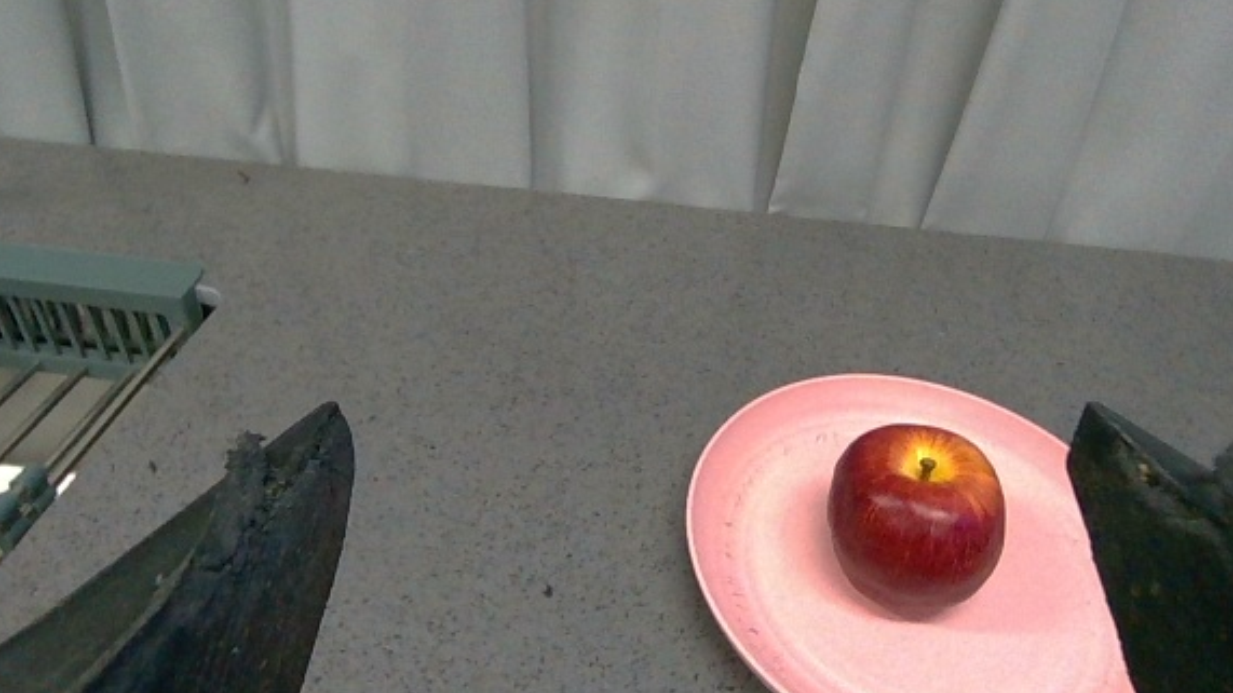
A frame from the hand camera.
Does the apple come after or before the image centre in a left-to-right scan?
[A] after [B] before

[A]

After a top-bottom mirror of this image, would the apple sit in the right or left half?
[A] right [B] left

[A]

